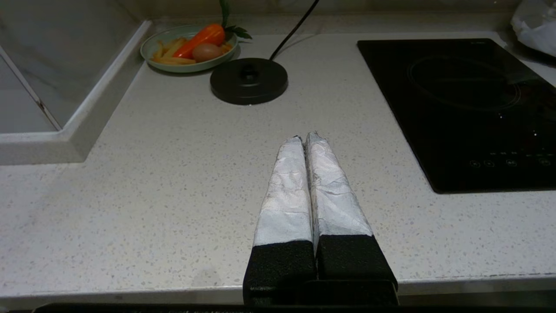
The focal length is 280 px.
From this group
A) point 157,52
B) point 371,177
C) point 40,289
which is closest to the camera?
point 40,289

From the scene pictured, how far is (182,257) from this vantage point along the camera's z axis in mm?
286

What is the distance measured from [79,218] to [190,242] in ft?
0.446

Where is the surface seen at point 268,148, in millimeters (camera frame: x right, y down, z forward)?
(-14, -16, 391)

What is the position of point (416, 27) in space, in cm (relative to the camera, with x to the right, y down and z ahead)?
(32.5, -31.1, 65.6)

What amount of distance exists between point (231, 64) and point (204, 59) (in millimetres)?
54

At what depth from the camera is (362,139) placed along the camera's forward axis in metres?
0.404

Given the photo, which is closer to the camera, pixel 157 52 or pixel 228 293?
pixel 228 293

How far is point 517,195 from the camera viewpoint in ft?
1.097

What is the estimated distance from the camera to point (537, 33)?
0.558m

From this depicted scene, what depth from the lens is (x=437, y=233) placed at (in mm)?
301

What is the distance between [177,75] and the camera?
1.725 feet

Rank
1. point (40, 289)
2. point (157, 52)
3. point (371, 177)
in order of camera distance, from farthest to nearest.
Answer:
point (157, 52), point (371, 177), point (40, 289)

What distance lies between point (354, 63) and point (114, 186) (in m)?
0.467

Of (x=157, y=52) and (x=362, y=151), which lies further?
(x=157, y=52)

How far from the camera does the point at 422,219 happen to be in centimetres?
31.4

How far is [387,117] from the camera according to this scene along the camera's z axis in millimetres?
439

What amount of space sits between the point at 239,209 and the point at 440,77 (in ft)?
1.455

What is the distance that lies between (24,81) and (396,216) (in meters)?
0.444

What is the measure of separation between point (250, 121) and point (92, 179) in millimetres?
226

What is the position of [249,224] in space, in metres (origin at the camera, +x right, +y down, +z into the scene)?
(-0.032, 0.071, 0.312)

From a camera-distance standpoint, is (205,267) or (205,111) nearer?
(205,267)

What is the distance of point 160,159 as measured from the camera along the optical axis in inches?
14.92
